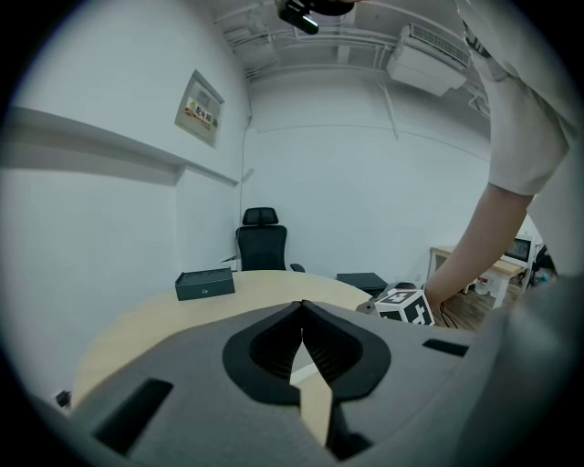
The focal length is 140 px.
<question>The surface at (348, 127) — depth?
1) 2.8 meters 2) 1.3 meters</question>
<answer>2) 1.3 meters</answer>
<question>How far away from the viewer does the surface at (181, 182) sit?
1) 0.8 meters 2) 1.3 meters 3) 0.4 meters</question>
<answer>1) 0.8 meters</answer>
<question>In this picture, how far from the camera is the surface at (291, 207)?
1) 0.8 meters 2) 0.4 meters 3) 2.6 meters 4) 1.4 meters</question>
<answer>4) 1.4 meters</answer>
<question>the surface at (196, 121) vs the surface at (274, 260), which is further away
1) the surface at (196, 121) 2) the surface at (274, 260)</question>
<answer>2) the surface at (274, 260)</answer>
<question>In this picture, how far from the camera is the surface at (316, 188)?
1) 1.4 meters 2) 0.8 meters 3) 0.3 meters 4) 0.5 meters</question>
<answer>1) 1.4 meters</answer>
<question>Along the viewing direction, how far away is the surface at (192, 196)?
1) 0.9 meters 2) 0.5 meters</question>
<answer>1) 0.9 meters</answer>
